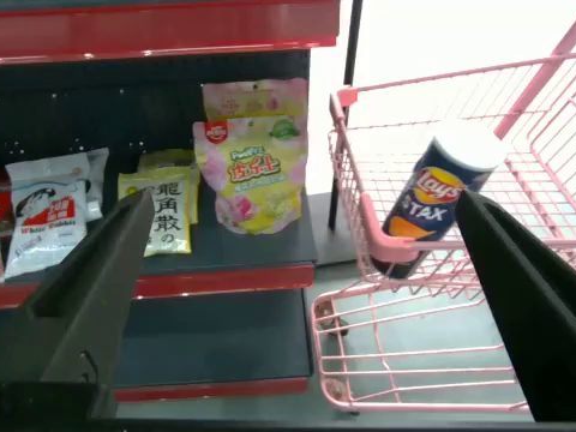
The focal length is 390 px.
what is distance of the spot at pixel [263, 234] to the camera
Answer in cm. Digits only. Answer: 68.4
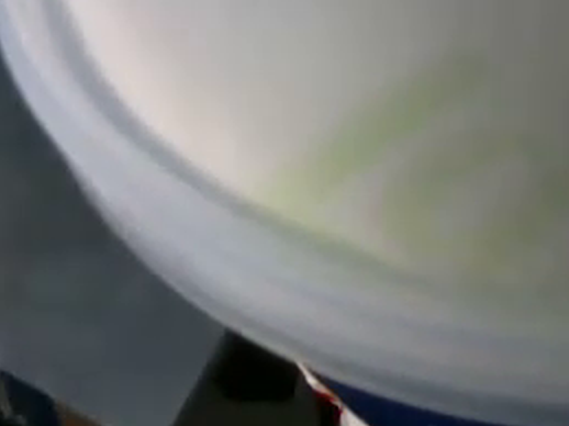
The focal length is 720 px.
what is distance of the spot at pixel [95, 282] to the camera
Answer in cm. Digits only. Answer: 32.1
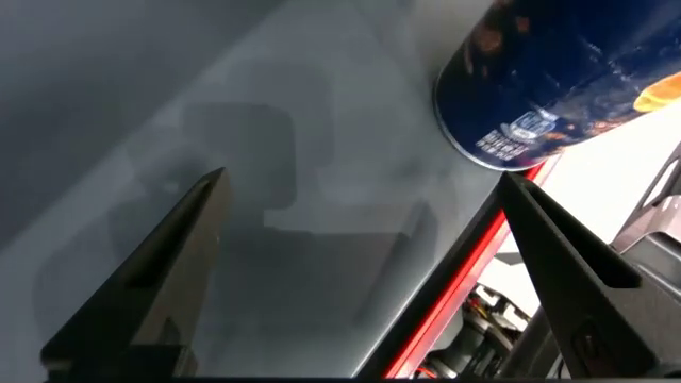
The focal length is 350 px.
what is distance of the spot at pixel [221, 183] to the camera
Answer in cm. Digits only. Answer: 11.6
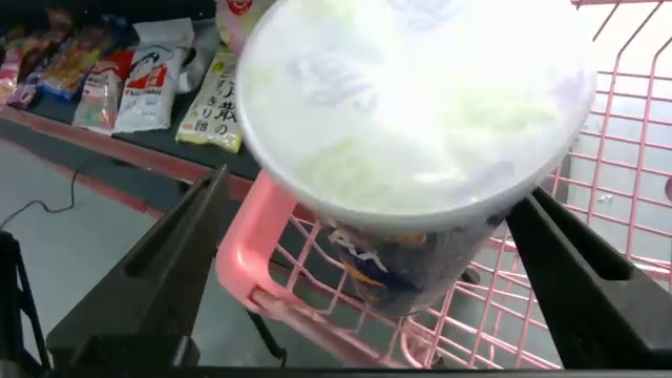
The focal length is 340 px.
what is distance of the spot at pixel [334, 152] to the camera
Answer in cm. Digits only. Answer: 6.4
